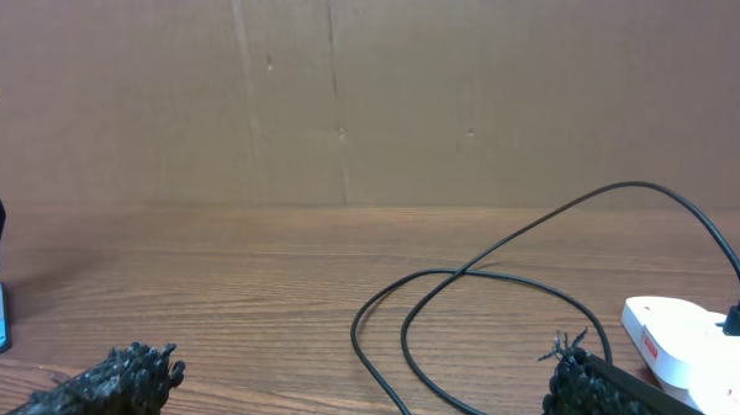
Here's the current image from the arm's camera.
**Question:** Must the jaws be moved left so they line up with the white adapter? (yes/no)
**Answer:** no

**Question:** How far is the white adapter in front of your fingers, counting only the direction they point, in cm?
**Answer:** 12.6cm

